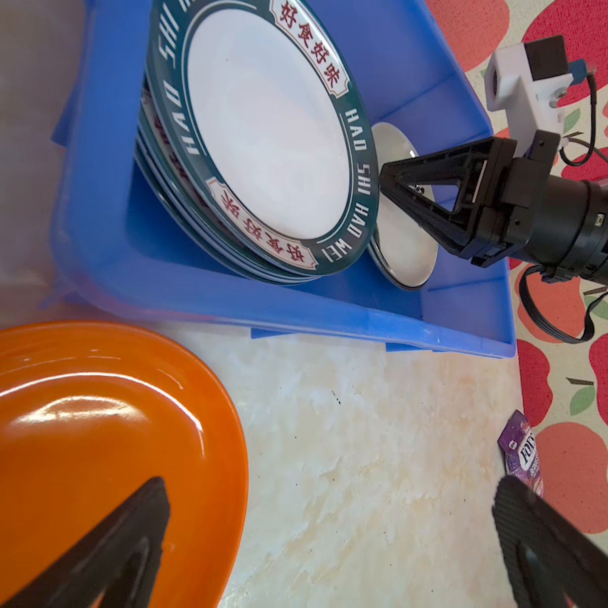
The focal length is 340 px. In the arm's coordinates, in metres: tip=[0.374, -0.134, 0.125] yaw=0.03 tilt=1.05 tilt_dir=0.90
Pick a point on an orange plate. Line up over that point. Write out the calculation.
Orange plate: pixel (14, 435)
Going straight down, the gripper lands at: (164, 453)
Offset right in the picture: about -0.056 m
Offset up in the picture: about 0.012 m
Picture right, in the arm's axes = (cos(yaw), sin(yaw)) = (cos(0.03), sin(0.03)) = (1.000, 0.030)
Picture up, in the arm's axes = (-sin(yaw), cos(yaw)) = (-0.030, 1.000)
Move = offset right * picture right + offset up * picture up = -0.056 * (1.000, 0.030) + 0.012 * (-0.030, 1.000) = (-0.056, 0.010) m
Target = tip + move = (0.374, -0.134) + (-0.056, 0.010) = (0.318, -0.124) m
Distance to move = sqrt((-0.056)^2 + 0.010^2) = 0.057 m
Lined up before the move (within 0.02 m)? 0.057 >= 0.02, so no
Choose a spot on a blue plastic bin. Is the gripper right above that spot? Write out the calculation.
Blue plastic bin: pixel (133, 264)
Going straight down, the gripper lands at: (164, 453)
Offset right in the picture: about -0.052 m
Offset up in the picture: about 0.053 m
Picture right, in the arm's axes = (cos(yaw), sin(yaw)) = (cos(0.03), sin(0.03)) = (1.000, 0.030)
Picture up, in the arm's axes = (-sin(yaw), cos(yaw)) = (-0.030, 1.000)
Move = offset right * picture right + offset up * picture up = -0.052 * (1.000, 0.030) + 0.053 * (-0.030, 1.000) = (-0.054, 0.051) m
Target = tip + move = (0.374, -0.134) + (-0.054, 0.051) = (0.320, -0.083) m
Distance to move = sqrt((-0.054)^2 + 0.051^2) = 0.074 m
Lined up (within 0.02 m)? 0.074 >= 0.02, so no
